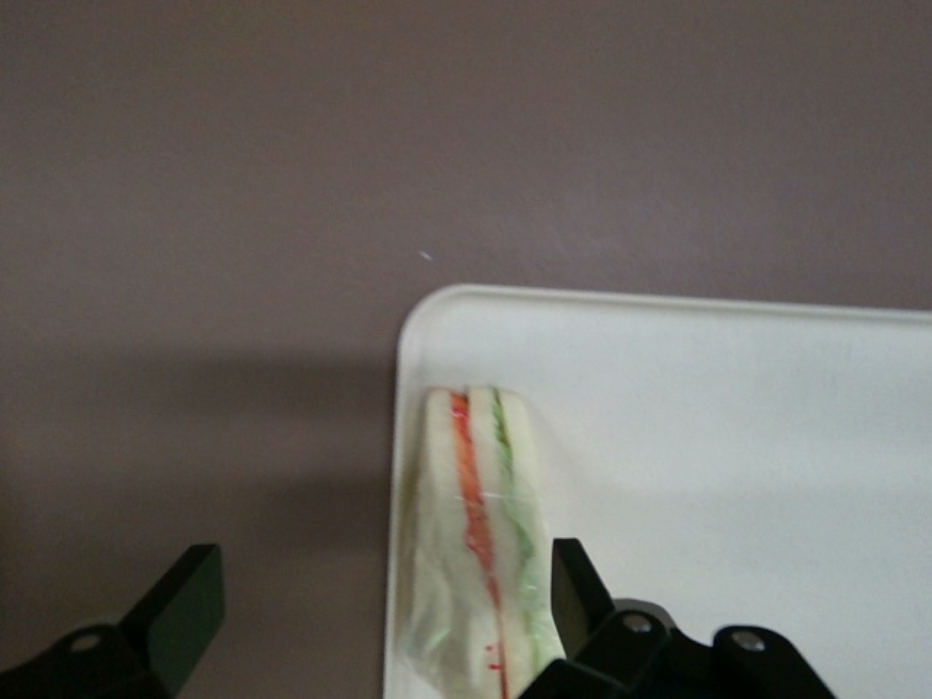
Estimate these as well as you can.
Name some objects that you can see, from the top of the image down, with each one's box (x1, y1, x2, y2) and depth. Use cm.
white tray: [384, 285, 932, 699], 29.7 cm
wrapped sandwich: [403, 387, 562, 699], 20.8 cm

